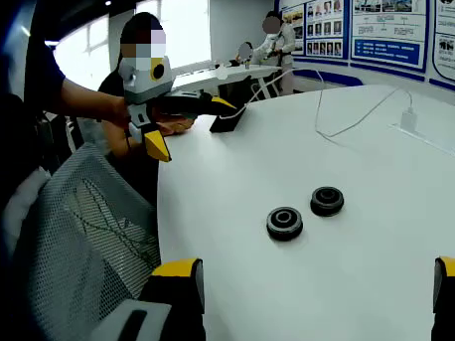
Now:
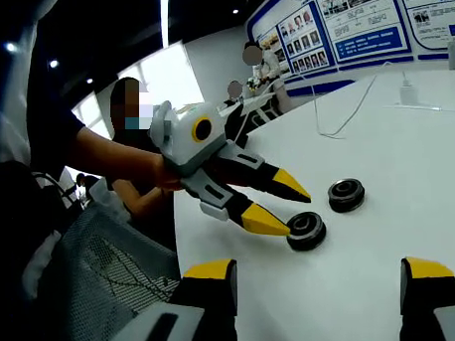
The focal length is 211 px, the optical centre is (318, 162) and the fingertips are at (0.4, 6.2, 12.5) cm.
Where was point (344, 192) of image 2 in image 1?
[326, 199]
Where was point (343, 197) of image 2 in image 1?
[324, 203]
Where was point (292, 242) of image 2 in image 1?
[271, 231]
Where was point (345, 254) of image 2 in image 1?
[316, 254]
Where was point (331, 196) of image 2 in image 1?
[313, 199]
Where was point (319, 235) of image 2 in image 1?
[296, 231]
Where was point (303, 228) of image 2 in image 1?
[284, 221]
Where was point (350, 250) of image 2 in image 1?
[321, 252]
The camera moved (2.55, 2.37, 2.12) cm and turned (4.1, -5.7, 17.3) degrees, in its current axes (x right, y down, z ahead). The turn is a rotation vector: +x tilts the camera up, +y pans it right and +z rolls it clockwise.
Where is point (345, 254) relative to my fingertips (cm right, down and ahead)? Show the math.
Match in image 1: (316, 254)
Lens distortion: small
Corrected for the turn = (316, 254) rotated by (-4.1, 5.7, -17.3) degrees = (368, 266)
Parallax in x = 368 − 345 = 23 px
Pixels from centre = 368 − 318 = 50 px
Depth = (focal length × move right − pixels from centre × move ahead) ÷ parallax = (211 × 2.55 − 50 × 2.12) ÷ 23 = (538.05 − 106) ÷ 23 = 432.05 ÷ 23 = 18.8 cm
Right of the camera ≈ 2.5 cm
Down from the camera ≈ 8.8 cm
From the fingertips = (right, down, depth) − fingertips = (2.5, 8.8, 18.8) − (0.4, 6.2, 12.5) = (2.1, 2.6, 6.3) cm
Between the fingers? no
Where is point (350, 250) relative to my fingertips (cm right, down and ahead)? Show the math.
Match in image 1: (321, 252)
Lens distortion: small
Corrected for the turn = (321, 252) rotated by (-4.1, 5.7, -17.3) degrees = (373, 263)
Parallax in x = 373 − 350 = 23 px
Pixels from centre = 373 − 318 = 55 px
Depth = (focal length × move right − pixels from centre × move ahead) ÷ parallax = (211 × 2.55 − 55 × 2.12) ÷ 23 = (538.05 − 116.6) ÷ 23 = 421.45 ÷ 23 = 18.3 cm
Right of the camera ≈ 2.9 cm
Down from the camera ≈ 8.2 cm
From the fingertips = (right, down, depth) − fingertips = (2.9, 8.2, 18.3) − (0.4, 6.2, 12.5) = (2.5, 2.0, 5.8) cm
Between the fingers? no
